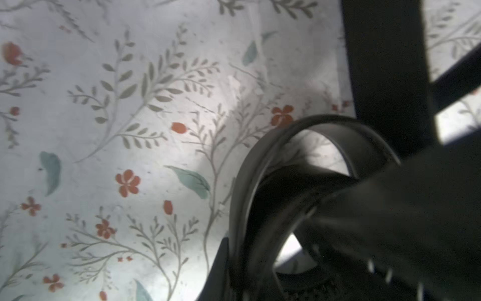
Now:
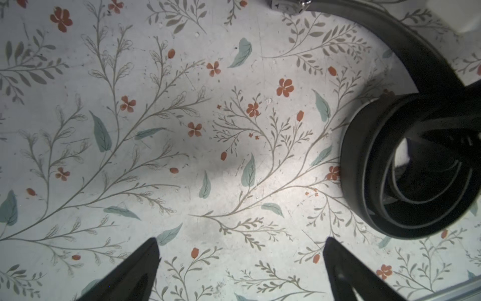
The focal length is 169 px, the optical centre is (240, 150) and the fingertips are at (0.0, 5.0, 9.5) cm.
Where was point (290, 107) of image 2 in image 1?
[149, 203]
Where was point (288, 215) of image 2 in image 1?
out of view
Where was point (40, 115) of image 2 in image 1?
out of view
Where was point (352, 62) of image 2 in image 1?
[201, 99]
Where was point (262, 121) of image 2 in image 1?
[125, 237]
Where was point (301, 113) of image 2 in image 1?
[168, 203]
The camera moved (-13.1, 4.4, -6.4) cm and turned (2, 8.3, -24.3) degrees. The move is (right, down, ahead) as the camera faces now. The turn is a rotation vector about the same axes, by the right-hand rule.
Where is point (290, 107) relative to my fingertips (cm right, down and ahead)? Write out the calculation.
In image 1: (149, 203)
Lens distortion: small
With the camera's turn undone = (149, 203) rotated by (-2, -8.3, 24.3) degrees = (97, 163)
Parallax in x = 97 - 290 = -193 px
Pixels from centre = 97 - 240 = -143 px
Depth = (focal length × move right - pixels from centre × move ahead) / parallax = (169 × (-13.1) - (-143) × (-6.4)) / (-193) = (-2213.9 - 915.2) / (-193) = -3129.1 / (-193) = 16.2 cm
Right of the camera ≈ 4.8 cm
Down from the camera ≈ -3.9 cm
From the fingertips = (right, down, depth) - fingertips = (4.8, -3.9, 16.2) - (0.0, 5.0, 9.5) = (4.8, -8.9, 6.7) cm
Is that point where the fingertips would close? no
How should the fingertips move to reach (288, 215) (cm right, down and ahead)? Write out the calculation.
In image 1: out of view, so can't triangulate
Estimated depth ≈ 17.8 cm
Right of the camera ≈ 5.1 cm
Down from the camera ≈ 6.3 cm
From the fingertips = (right, down, depth) - fingertips = (5.1, 6.3, 17.8) - (0.0, 5.0, 9.5) = (5.1, 1.3, 8.3) cm
Is that point where the fingertips would close? no
